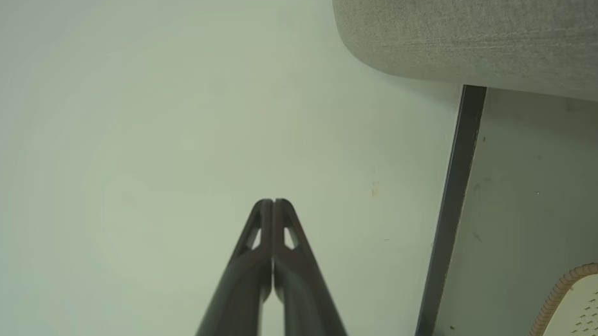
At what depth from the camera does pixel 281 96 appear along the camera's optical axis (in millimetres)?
568

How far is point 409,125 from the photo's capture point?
0.629m

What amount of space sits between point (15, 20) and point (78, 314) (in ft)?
1.872

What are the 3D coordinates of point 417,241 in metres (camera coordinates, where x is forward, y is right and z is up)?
(0.735, 0.279, -0.172)

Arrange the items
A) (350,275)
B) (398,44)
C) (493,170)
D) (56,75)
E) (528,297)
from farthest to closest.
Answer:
(350,275), (493,170), (528,297), (56,75), (398,44)

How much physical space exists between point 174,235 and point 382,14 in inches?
21.17

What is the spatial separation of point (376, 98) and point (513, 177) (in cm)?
29.3

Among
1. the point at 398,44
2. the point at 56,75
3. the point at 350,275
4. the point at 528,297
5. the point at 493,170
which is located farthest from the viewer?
the point at 350,275

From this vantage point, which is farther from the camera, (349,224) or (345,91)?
(349,224)

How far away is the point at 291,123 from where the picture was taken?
588mm

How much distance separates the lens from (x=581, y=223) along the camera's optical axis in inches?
18.25

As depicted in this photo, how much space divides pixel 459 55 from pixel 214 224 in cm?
52.6

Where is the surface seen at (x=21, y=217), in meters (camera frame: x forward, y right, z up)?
(0.538, -0.511, -0.089)

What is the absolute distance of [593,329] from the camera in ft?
1.176

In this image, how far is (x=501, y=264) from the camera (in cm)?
61.5

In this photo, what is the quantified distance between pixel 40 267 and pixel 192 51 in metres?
0.518

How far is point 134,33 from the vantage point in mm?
492

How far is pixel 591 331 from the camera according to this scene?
1.178 feet

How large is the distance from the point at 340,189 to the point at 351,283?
256 millimetres

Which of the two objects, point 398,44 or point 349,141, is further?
point 349,141

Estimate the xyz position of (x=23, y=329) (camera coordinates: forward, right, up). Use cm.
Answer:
(61.4, -60.9, -35.4)

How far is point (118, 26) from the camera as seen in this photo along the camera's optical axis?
485 mm

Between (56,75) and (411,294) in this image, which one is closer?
(56,75)
